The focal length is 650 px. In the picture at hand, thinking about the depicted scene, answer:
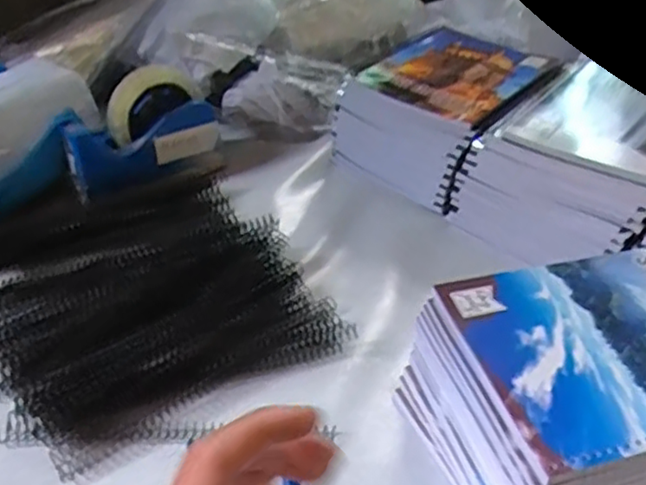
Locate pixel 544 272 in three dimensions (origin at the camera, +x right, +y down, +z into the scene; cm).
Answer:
(15.1, 2.0, 44.4)

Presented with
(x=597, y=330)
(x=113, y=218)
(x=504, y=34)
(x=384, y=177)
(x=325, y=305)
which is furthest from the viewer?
(x=504, y=34)

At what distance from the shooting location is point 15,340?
500 mm

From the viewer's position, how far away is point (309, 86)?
0.743 m

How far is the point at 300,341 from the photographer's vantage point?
51.4cm

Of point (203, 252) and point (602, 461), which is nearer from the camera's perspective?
point (602, 461)

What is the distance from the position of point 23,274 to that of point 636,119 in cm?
54.8

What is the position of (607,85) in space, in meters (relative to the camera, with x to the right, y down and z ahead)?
(0.268, -0.148, 0.610)

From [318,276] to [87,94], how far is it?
1.036 ft

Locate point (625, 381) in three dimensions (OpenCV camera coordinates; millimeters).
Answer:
(173, 79, 371)

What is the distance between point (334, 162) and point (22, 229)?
0.328 m

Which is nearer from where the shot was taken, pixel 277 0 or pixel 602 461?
pixel 602 461

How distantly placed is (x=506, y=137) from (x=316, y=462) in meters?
0.390

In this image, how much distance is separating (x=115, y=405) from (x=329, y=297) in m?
0.192

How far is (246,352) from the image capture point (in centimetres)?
49.6

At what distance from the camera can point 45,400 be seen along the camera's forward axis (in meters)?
0.440

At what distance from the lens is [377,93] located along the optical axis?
24.96 inches

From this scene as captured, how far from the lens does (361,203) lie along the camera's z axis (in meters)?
0.667

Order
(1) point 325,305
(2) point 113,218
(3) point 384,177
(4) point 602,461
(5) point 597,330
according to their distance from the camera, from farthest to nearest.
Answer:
(3) point 384,177
(2) point 113,218
(1) point 325,305
(5) point 597,330
(4) point 602,461

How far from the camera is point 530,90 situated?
2.052 feet

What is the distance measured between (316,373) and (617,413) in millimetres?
222

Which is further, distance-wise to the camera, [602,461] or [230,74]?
[230,74]

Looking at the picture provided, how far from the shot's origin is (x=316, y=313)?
21.00 inches
